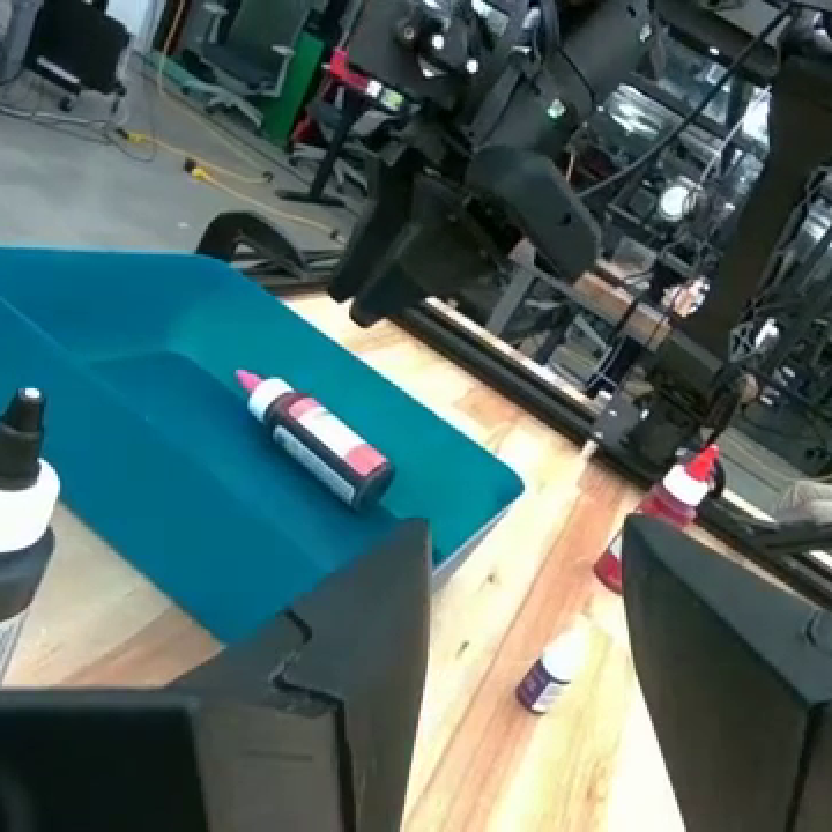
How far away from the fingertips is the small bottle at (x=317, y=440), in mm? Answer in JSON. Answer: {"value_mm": 337}
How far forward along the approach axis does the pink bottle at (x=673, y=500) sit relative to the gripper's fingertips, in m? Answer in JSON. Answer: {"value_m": 0.372}
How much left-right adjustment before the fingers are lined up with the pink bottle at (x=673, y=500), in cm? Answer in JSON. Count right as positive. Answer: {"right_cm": 13.2}
